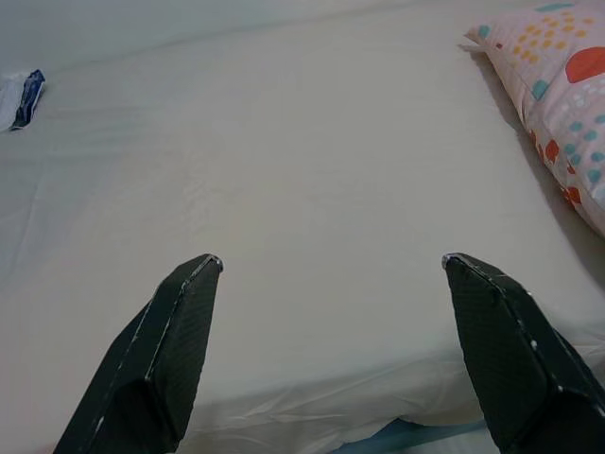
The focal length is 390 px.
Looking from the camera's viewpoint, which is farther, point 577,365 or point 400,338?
point 400,338

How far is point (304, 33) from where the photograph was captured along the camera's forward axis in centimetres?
86.9

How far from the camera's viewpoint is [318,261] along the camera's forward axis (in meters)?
0.46

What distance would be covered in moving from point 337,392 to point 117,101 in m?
0.71

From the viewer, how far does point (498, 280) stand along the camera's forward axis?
0.09 metres

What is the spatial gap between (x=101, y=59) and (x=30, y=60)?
152 mm

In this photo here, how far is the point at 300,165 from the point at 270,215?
0.10 m

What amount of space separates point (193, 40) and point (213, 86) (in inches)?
8.95

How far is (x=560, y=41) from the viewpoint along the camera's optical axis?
1.810 ft

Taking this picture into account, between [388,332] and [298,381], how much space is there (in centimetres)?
10.1

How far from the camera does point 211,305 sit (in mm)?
104

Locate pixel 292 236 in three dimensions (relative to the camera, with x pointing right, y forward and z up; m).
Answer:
(-0.020, 0.487, -0.008)

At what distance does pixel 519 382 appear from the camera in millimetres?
75

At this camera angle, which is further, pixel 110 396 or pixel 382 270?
pixel 382 270

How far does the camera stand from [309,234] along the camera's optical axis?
0.49 meters

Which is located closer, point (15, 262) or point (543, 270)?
point (543, 270)

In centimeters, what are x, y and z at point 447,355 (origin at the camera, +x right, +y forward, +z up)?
(13.3, 38.0, -11.9)

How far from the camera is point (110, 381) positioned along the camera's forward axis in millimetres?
66

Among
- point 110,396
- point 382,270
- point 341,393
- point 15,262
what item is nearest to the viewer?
point 110,396

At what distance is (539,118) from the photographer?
521 millimetres

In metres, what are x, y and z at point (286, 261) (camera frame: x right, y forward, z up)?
(-0.025, 0.462, -0.036)

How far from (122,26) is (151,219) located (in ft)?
1.91

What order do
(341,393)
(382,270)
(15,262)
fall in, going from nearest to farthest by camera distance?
(341,393) < (382,270) < (15,262)
